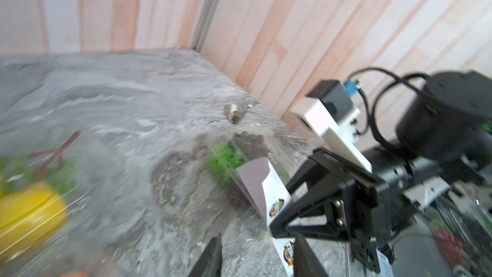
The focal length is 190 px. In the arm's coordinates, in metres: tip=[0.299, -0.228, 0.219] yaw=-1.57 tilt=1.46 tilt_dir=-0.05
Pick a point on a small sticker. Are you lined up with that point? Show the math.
Small sticker: pixel (276, 208)
Where the gripper would land, going straight down: below the image
Offset right in the image ≈ 0.050 m
Offset up in the image ≈ 0.073 m
Image right, in the arm's axes = (cos(yaw), sin(yaw)) = (cos(-1.57), sin(-1.57)) = (0.001, -1.000)
Image up, in the arm's axes = (-sin(yaw), cos(yaw)) = (1.000, 0.001)
Move = offset right * image right + offset up * image up = 0.050 * (0.001, -1.000) + 0.073 * (1.000, 0.001) = (0.073, -0.050) m
Target = tip + move = (0.299, -0.228) + (0.073, -0.050) = (0.372, -0.278) m
Distance to move = sqrt(0.073^2 + (-0.050)^2) = 0.088 m
Lined up (within 0.02 m)? 0.088 >= 0.02, so no
